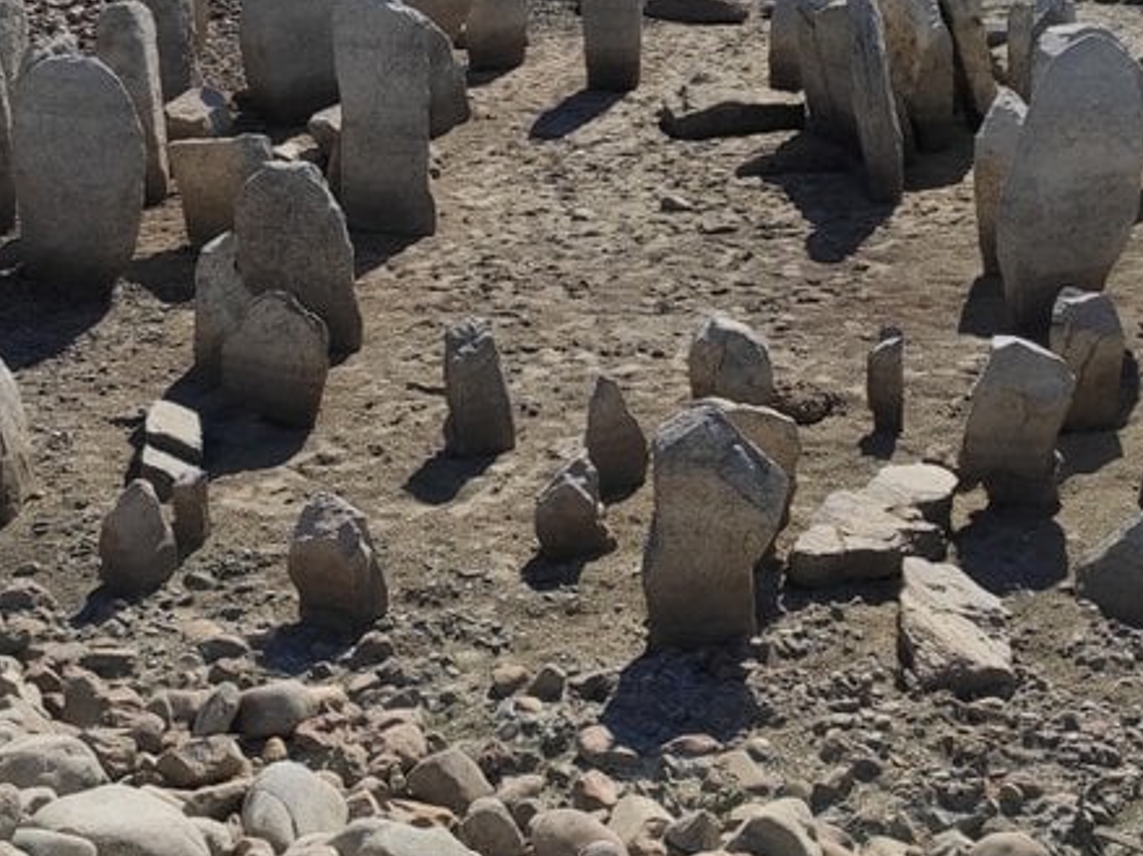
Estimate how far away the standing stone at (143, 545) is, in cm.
621.5
